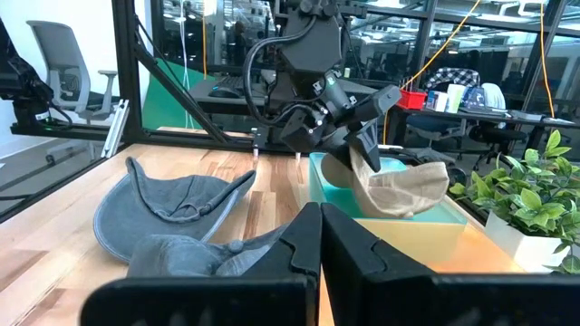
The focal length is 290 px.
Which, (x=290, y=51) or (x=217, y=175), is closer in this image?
(x=290, y=51)

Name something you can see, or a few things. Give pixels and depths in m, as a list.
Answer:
- teal bin (426,225): 0.351 m
- tan hat (401,188): 0.377 m

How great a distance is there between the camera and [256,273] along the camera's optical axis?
0.06m

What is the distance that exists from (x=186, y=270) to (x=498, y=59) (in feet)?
11.89

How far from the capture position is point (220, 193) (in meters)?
0.44

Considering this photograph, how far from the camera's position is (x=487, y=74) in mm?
2982

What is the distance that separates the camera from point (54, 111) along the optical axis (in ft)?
2.39

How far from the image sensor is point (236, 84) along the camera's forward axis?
140.5 cm

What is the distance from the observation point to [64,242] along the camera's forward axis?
1.177 ft

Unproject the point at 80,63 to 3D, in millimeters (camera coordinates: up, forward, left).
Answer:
(774, 2250, 1643)

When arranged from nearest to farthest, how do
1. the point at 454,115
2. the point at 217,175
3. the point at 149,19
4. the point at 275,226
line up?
the point at 275,226, the point at 217,175, the point at 454,115, the point at 149,19

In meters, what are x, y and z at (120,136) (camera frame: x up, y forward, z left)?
(0.063, 0.660, 0.390)

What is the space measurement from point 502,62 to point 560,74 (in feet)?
1.87

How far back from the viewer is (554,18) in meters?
2.58

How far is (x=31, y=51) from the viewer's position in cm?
228.1

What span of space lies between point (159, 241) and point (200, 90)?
3.562 ft

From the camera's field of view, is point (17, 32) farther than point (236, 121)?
Yes

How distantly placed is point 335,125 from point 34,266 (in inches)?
14.92
